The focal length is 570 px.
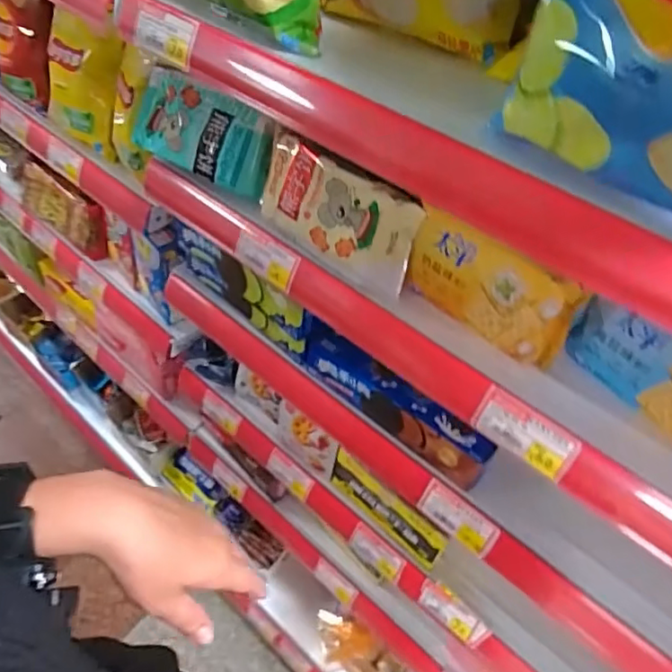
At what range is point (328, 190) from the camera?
1.569 ft

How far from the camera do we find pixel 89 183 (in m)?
0.708

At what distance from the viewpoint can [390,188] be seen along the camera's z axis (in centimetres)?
45.3

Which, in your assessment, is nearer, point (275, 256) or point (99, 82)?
point (275, 256)

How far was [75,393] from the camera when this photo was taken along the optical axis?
1.333 metres

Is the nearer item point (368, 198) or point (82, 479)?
point (82, 479)

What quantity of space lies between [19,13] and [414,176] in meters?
0.617

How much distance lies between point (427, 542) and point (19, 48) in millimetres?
794

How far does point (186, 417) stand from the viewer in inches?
40.45

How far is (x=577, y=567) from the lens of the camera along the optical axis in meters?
0.557

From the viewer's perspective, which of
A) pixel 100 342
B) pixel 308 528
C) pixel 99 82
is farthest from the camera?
pixel 100 342

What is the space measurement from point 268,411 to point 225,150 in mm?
394

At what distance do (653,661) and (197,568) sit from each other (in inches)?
16.10

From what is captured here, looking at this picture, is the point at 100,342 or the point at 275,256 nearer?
the point at 275,256

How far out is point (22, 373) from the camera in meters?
1.490

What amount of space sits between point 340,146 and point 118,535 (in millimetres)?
291

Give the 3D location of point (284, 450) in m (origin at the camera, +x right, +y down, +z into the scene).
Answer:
(-0.072, 0.152, 0.802)

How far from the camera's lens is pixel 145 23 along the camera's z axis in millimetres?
459

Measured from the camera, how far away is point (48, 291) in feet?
3.774

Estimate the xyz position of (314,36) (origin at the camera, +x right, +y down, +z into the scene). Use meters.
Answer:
(-0.017, -0.237, 0.426)

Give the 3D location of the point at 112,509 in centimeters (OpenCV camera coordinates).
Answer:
(-14.2, 10.8, 37.6)

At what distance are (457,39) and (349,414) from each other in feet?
1.264

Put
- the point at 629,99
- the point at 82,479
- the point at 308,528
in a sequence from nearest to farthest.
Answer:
the point at 629,99, the point at 82,479, the point at 308,528
